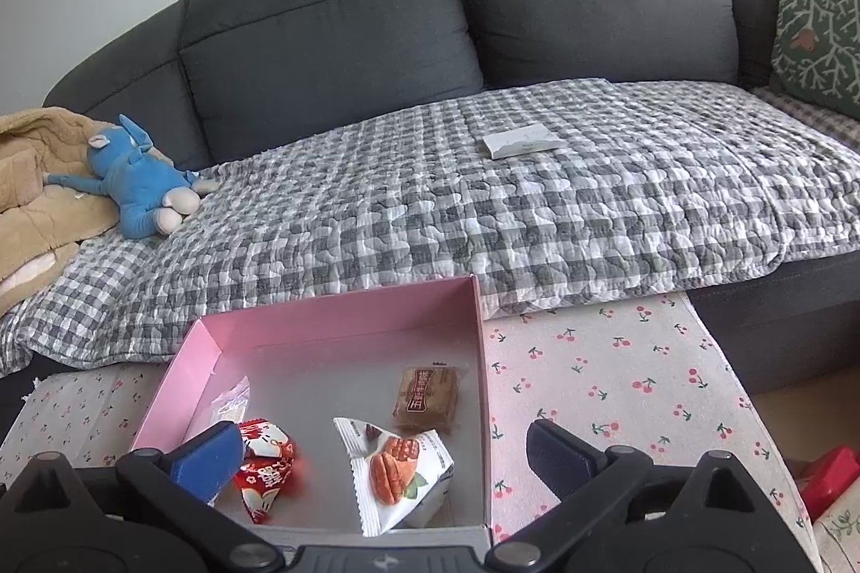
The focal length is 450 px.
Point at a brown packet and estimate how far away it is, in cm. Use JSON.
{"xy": [427, 399], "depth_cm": 28.2}
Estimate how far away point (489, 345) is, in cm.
34.1
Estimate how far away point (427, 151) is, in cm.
51.3
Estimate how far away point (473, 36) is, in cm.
71.4
